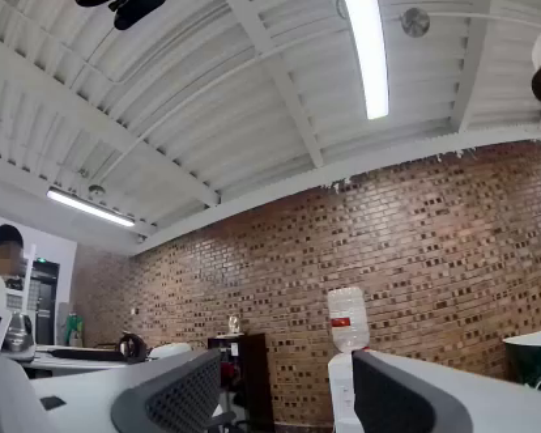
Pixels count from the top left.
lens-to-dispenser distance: 0.73 m.
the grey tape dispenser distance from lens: Grey tape dispenser not found.
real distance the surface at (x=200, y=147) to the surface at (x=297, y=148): 1.06 m.
